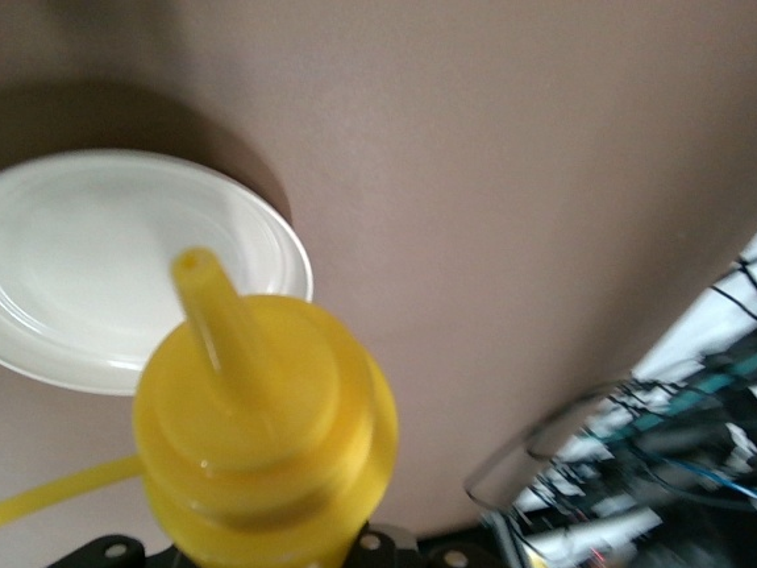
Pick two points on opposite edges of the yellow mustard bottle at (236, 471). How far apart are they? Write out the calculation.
Real span ≈ 4.8 cm
Edge pixels: (197, 563), (310, 305)
Apparent span = √((310 - 197)² + (563 - 305)²) = 282 px
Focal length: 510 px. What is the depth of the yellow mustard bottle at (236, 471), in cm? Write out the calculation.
Depth = focal length · real span / apparent span = 510 · 4.8 / 282 = 8.7 cm
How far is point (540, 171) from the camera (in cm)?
31.9
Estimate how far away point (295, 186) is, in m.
0.285
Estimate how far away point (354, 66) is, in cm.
23.6
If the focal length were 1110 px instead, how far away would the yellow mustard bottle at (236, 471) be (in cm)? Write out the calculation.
Depth = focal length · real span / apparent span = 1110 · 4.8 / 282 = 18.9 cm
